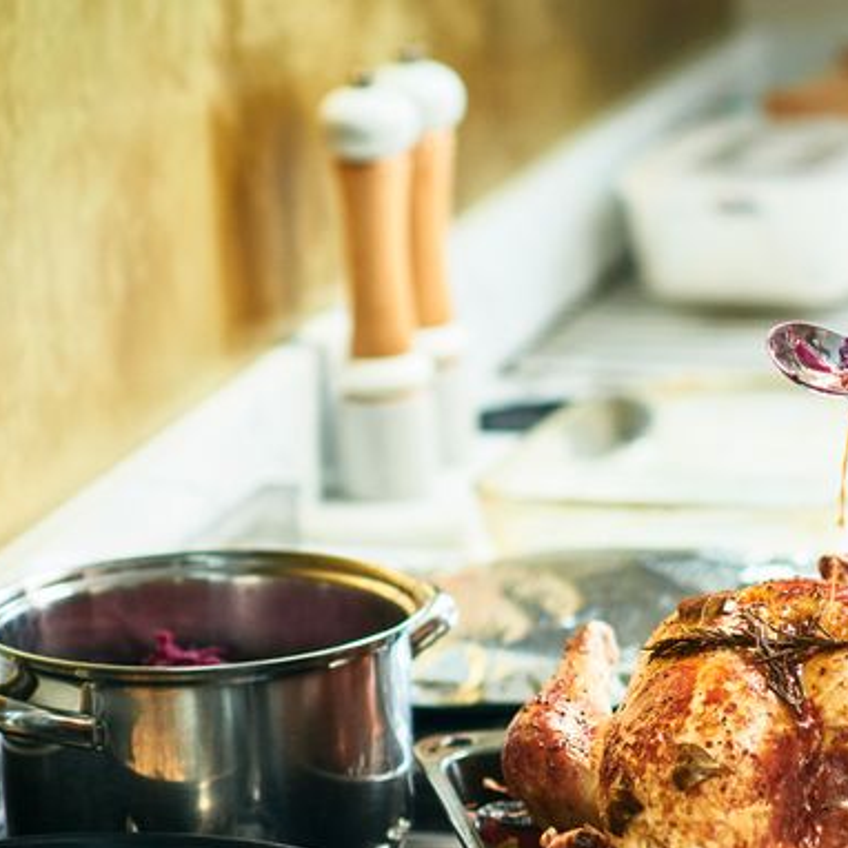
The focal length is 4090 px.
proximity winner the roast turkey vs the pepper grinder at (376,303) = the roast turkey
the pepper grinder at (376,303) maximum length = 28 cm
